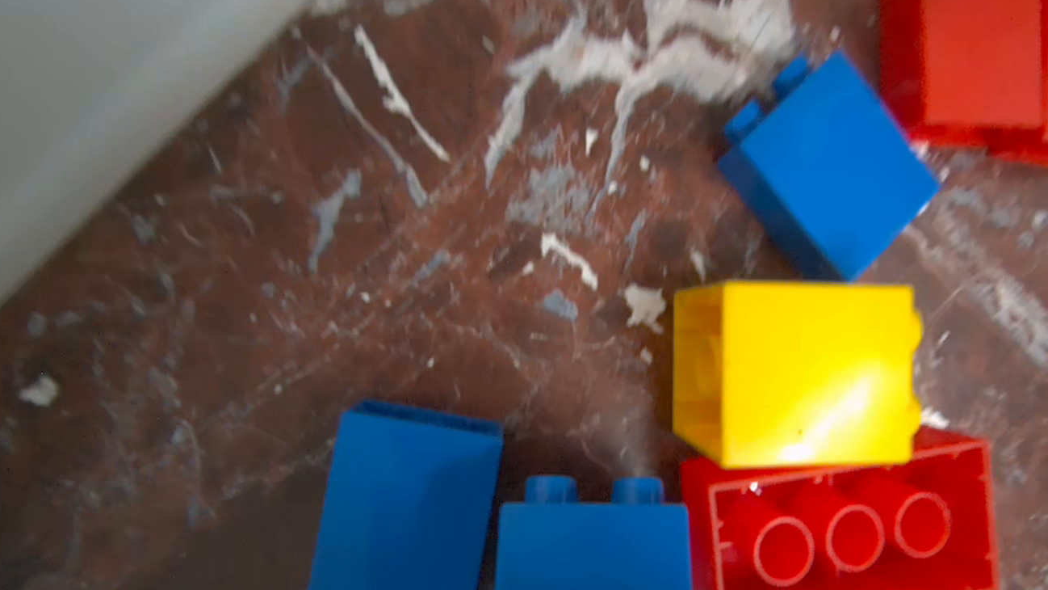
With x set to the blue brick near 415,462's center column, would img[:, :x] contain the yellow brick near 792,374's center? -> No
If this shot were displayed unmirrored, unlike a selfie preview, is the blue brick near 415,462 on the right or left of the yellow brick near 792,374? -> Left
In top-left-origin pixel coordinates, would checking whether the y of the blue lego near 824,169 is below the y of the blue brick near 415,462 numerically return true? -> Yes
